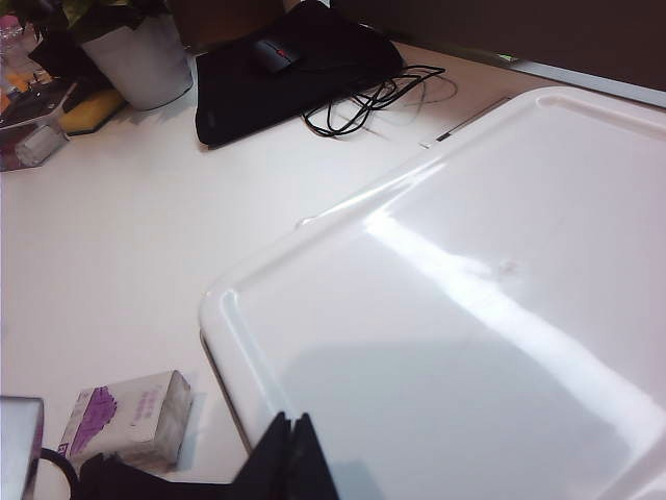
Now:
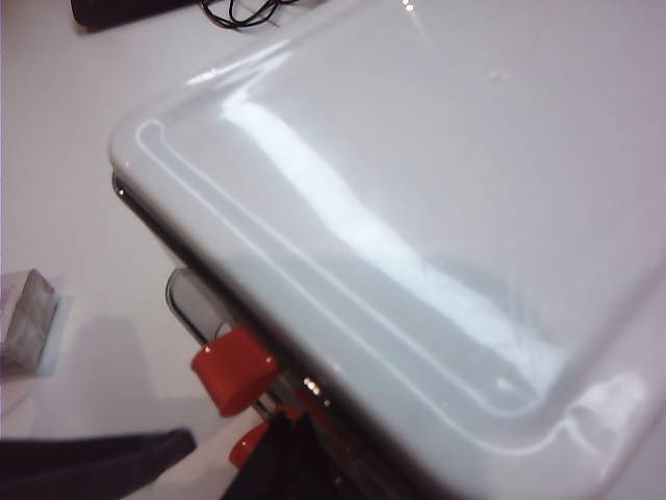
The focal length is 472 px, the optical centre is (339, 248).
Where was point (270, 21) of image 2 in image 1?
[363, 127]
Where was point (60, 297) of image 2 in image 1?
[195, 393]
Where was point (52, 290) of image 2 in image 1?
[189, 387]
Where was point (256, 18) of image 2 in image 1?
[351, 125]
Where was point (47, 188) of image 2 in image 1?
[181, 291]
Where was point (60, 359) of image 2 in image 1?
[197, 453]
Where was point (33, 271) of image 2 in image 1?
[175, 372]
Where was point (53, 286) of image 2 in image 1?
[190, 384]
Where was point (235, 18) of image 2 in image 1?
[332, 127]
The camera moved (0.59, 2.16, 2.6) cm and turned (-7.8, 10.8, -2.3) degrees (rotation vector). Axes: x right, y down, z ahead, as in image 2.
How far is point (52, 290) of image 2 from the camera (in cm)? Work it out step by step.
Match in image 1: (189, 387)
Lens distortion: small
With the camera's turn undone = (189, 387) rotated by (7.8, -10.8, 2.3) degrees = (85, 320)
Parallax in x = 85 - 52 = 33 px
Pixels from centre = 85 - 339 = -254 px
Depth = (focal length * move right - pixels from centre * move ahead) / parallax = (472 * 0.59 - (-254) * 2.6) / 33 = (278.48 - (-660.4)) / 33 = 938.88 / 33 = 28.5 cm
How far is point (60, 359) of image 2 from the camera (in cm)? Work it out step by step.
Match in image 1: (197, 453)
Lens distortion: small
With the camera's turn undone = (197, 453) rotated by (7.8, -10.8, 2.3) degrees = (95, 385)
Parallax in x = 95 - 60 = 35 px
Pixels from centre = 95 - 339 = -244 px
Depth = (focal length * move right - pixels from centre * move ahead) / parallax = (472 * 0.59 - (-244) * 2.6) / 35 = (278.48 - (-634.4)) / 35 = 912.88 / 35 = 26.1 cm
